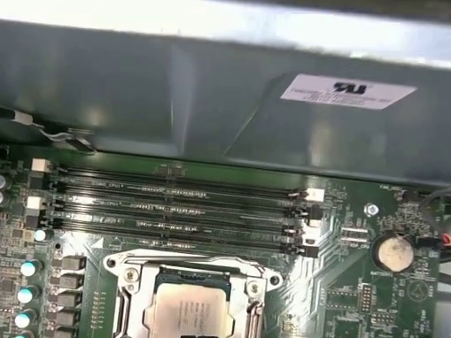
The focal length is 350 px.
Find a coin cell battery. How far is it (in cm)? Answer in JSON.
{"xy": [392, 252], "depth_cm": 20.0}
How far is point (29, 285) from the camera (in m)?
0.20
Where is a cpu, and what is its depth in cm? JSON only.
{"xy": [191, 317], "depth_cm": 19.6}
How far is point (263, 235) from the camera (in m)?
0.20
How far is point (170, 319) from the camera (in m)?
0.20
